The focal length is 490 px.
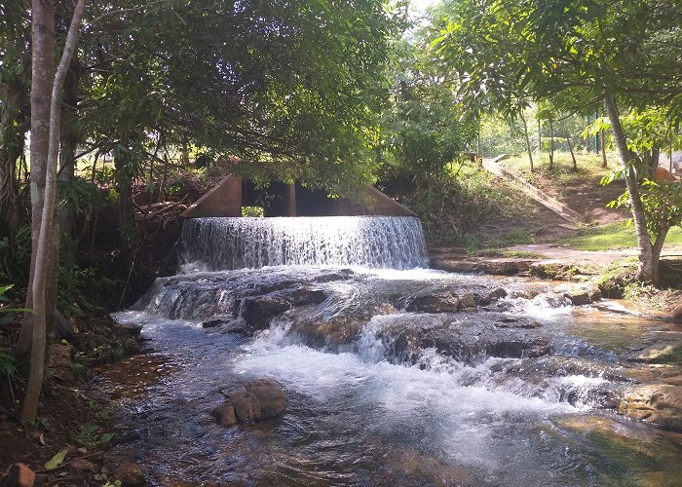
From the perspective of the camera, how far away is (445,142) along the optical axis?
15344 mm

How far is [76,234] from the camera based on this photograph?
28.0ft

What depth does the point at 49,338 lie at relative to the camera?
12.3ft

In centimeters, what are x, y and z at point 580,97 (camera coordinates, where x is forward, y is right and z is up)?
(529, 260, 159)

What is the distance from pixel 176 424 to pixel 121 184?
2.12 meters

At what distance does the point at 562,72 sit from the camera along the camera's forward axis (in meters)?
4.48

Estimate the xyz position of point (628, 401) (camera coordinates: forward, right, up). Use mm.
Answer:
(4359, 2584, -1421)

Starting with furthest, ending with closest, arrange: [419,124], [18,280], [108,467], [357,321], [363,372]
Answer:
1. [419,124]
2. [357,321]
3. [363,372]
4. [18,280]
5. [108,467]

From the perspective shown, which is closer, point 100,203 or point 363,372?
point 100,203

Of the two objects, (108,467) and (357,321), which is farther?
(357,321)

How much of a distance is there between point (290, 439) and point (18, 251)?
11.1 feet

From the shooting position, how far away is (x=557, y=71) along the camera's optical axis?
4422 mm

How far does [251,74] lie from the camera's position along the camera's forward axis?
441 centimetres

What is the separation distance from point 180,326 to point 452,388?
15.7 feet

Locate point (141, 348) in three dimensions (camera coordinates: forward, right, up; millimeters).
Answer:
(6551, -2687, -1413)

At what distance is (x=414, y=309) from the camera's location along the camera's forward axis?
770 centimetres

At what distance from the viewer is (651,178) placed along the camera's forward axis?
814cm

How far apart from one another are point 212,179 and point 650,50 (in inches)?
463

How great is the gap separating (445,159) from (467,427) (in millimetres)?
12474

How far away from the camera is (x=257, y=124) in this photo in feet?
17.5

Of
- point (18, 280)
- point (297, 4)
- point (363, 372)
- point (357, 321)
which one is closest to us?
point (297, 4)

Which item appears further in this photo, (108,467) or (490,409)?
(490,409)

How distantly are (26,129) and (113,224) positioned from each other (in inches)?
238
